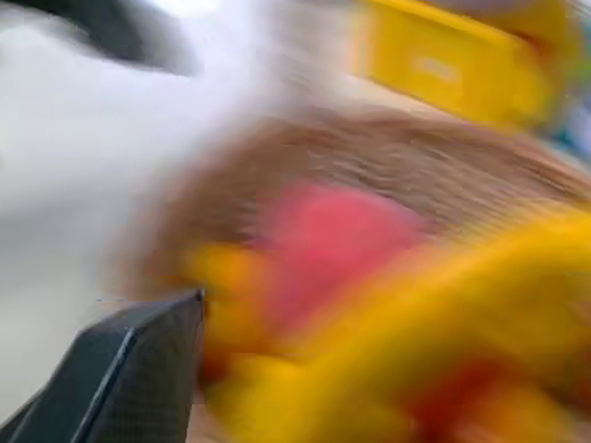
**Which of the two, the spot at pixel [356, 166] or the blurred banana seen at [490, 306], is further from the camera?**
the spot at pixel [356, 166]

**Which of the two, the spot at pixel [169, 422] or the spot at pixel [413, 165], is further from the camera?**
the spot at pixel [413, 165]

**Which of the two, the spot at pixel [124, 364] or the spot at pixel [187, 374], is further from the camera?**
the spot at pixel [187, 374]

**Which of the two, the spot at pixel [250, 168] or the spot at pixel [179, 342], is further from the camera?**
the spot at pixel [250, 168]

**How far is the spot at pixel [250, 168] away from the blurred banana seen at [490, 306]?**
around 125 millimeters

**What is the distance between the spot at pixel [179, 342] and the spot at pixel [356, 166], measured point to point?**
around 213 millimeters

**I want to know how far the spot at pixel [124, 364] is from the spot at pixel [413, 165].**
around 240 millimeters

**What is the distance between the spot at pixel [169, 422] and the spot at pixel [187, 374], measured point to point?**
around 11 millimeters

